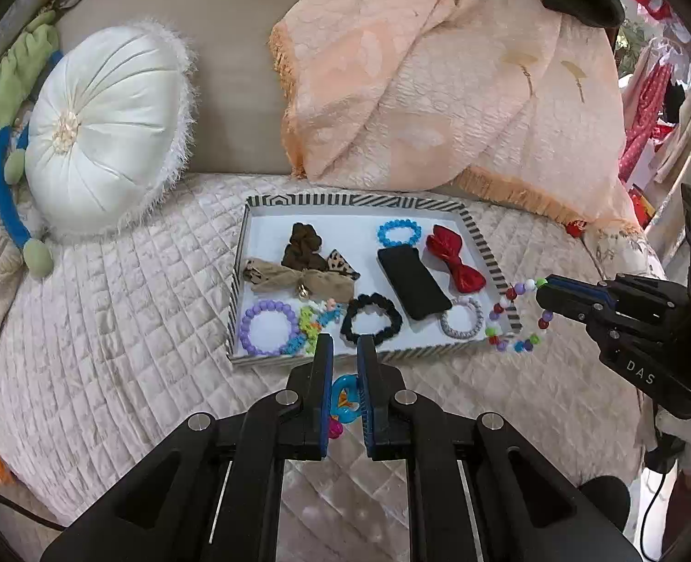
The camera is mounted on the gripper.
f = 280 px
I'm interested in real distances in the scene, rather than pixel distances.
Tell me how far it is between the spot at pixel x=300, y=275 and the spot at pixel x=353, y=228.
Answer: Roughly 4.9 in.
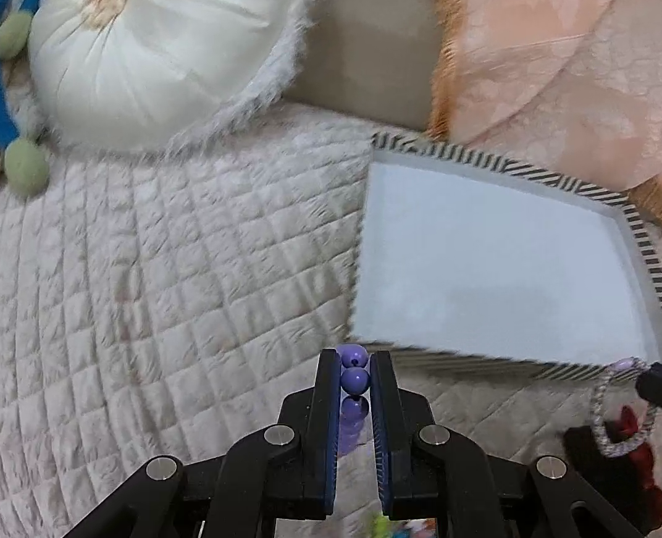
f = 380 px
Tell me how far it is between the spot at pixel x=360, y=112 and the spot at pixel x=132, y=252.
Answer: Roughly 13.5 in.
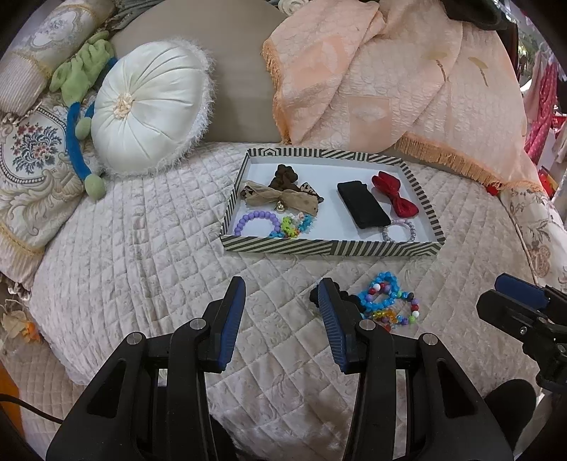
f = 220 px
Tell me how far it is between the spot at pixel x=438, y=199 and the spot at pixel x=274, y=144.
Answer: Roughly 16.2 in.
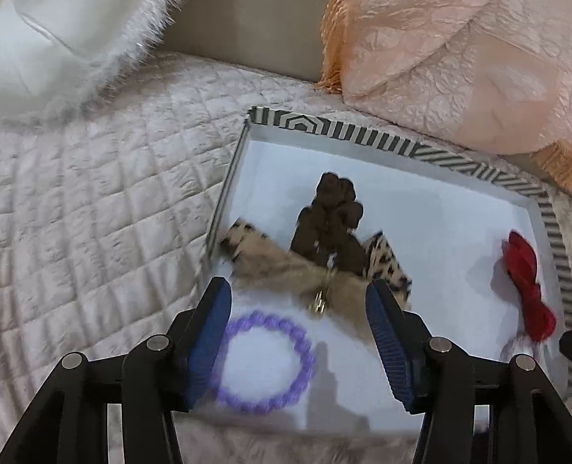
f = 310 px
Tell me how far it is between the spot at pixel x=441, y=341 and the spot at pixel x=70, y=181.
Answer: Roughly 11.2 in.
